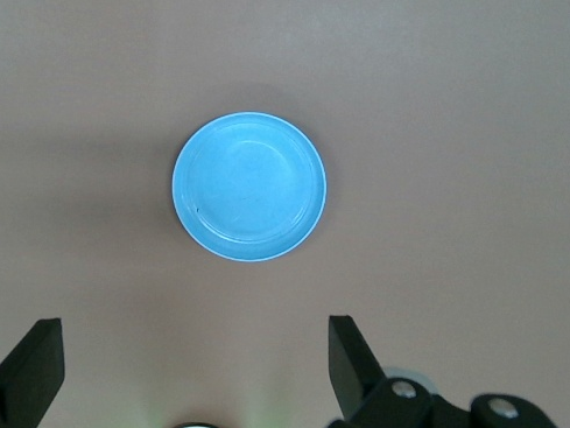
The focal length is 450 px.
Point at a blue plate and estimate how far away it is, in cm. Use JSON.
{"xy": [250, 176], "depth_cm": 59.7}
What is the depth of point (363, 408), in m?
0.10
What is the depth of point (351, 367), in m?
0.12
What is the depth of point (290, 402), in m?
0.66
